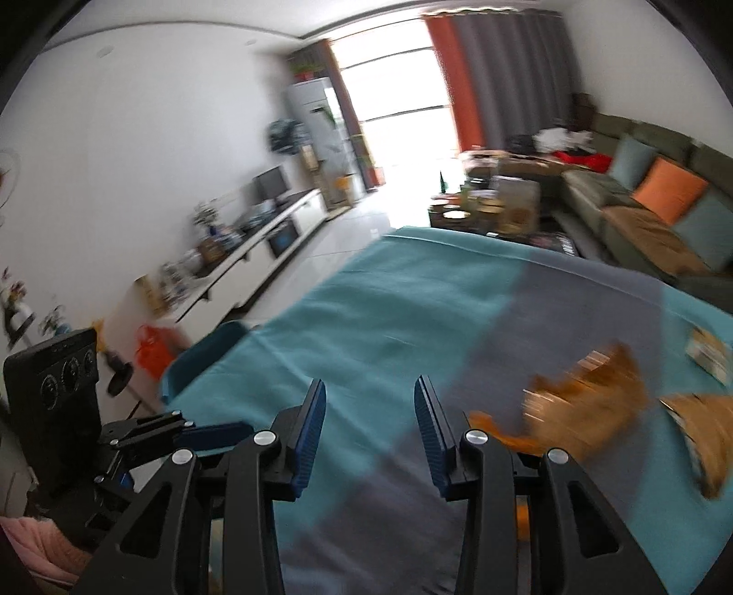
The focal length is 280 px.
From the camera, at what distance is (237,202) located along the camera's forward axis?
2.175m

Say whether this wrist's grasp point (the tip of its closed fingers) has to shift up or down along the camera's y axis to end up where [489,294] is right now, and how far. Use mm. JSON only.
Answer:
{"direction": "up", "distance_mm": 59}

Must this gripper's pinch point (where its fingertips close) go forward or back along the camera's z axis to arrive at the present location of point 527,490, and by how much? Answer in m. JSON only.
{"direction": "back", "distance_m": 0.071}

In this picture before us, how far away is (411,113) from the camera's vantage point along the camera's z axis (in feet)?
9.839

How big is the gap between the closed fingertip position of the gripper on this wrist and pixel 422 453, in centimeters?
7.5

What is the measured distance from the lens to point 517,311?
0.236 meters

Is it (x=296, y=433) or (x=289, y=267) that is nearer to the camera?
(x=296, y=433)

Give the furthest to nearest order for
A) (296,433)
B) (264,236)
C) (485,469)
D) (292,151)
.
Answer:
(292,151)
(264,236)
(296,433)
(485,469)

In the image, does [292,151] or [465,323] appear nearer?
[465,323]

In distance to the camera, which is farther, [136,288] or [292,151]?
[292,151]

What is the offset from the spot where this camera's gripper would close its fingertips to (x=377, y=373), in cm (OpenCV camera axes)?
(0.6, 1.0, 10.3)

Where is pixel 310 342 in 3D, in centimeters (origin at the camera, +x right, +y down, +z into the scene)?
(-6.1, 2.6, 28.4)

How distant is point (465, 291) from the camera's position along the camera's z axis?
27.7cm

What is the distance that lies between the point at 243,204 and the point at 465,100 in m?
2.750

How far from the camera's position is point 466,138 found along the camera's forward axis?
9.089 feet

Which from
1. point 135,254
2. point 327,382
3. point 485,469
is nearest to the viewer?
point 485,469

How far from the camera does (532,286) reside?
252 millimetres

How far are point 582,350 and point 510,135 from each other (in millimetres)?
3579

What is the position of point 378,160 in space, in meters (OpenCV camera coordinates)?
(0.122, -2.157, 3.458)

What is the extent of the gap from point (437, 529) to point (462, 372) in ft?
0.391

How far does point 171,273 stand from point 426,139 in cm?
341.8

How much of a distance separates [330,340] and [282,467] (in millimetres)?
207

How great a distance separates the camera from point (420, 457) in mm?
168

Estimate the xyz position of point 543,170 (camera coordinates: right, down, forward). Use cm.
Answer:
(132.2, -112.6, 163.4)

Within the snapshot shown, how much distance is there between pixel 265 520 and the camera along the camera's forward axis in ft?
0.167

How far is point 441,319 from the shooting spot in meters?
0.257

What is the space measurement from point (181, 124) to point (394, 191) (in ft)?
8.365
